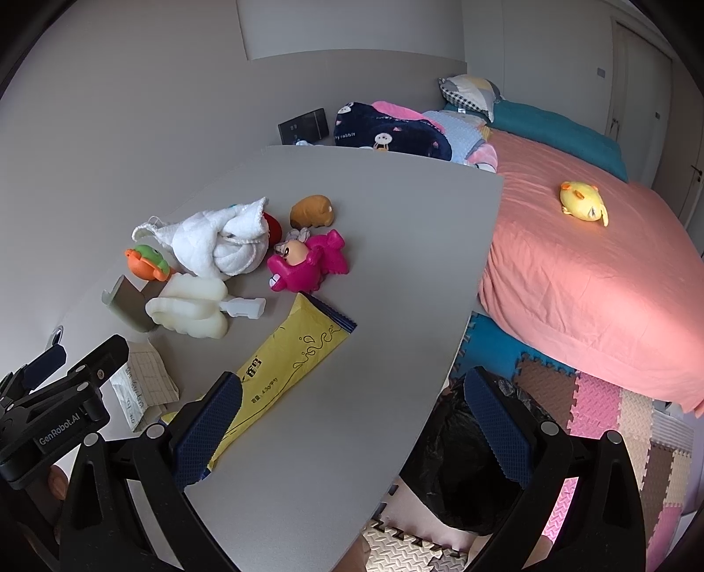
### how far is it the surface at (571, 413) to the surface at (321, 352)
1065 mm

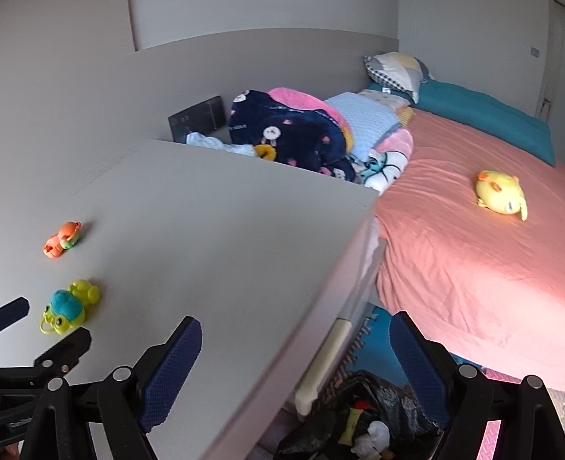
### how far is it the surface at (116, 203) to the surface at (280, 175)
257 mm

